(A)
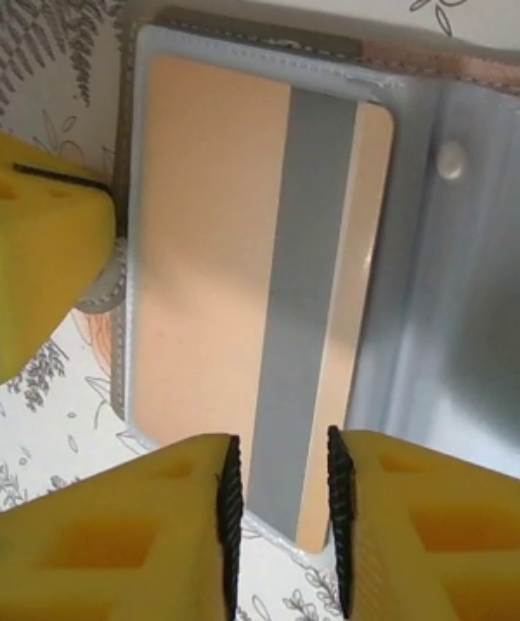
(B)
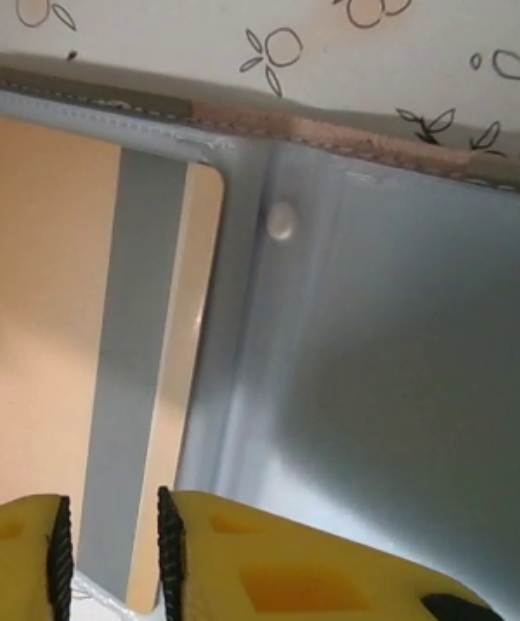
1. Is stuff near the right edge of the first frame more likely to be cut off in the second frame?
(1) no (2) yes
1
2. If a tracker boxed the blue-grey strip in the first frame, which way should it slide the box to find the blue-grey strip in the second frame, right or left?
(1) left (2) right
1
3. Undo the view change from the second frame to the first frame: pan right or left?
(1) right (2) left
1
